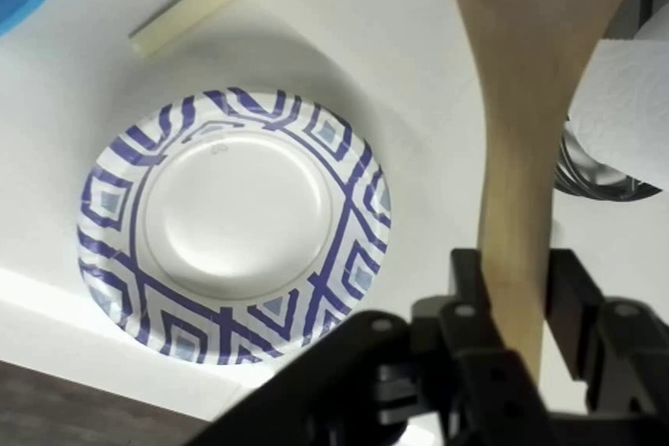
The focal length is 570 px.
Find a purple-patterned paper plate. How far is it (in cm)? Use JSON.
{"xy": [234, 325], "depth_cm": 31.6}
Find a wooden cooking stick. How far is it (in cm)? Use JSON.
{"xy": [521, 131], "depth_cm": 16.0}
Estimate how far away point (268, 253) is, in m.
0.33
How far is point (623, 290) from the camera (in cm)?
48.3
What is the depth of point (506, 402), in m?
0.09
